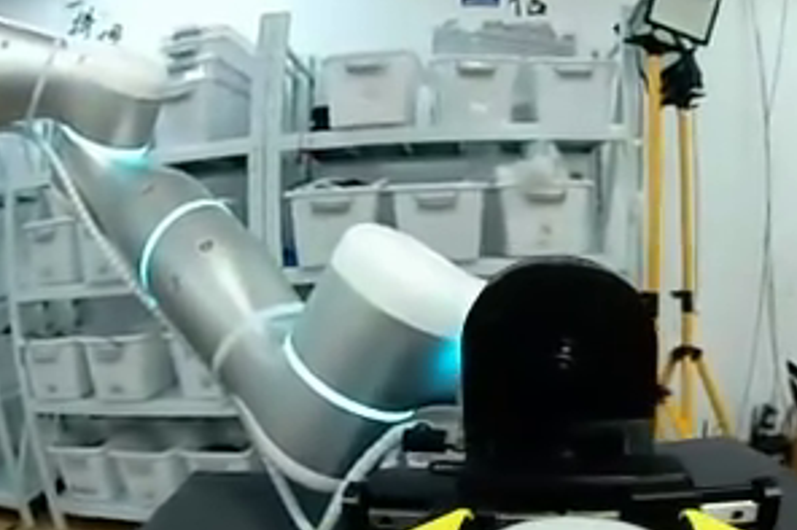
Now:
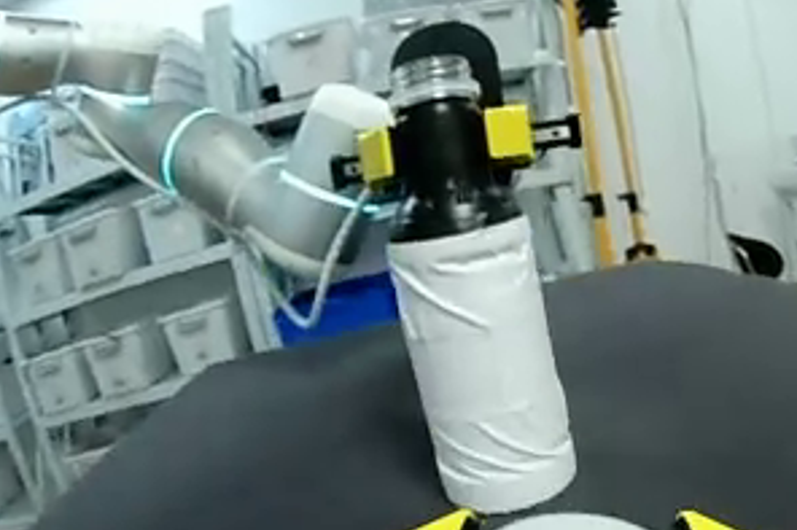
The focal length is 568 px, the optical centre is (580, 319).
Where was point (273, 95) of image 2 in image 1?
[323, 118]
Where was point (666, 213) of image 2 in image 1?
[717, 316]
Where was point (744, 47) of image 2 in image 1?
out of view
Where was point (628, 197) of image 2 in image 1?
[683, 295]
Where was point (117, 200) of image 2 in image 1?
hidden
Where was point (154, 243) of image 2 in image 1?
hidden
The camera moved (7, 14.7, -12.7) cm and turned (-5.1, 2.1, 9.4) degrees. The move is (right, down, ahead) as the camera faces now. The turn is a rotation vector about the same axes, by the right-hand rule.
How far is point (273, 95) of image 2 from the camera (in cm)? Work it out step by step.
Match in image 1: (323, 118)
Lens distortion: too large to triangulate
Depth by eye: about 179.5 cm
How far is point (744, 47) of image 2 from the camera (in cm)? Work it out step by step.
Match in image 1: out of view, so can't triangulate
Depth by eye: about 251.2 cm
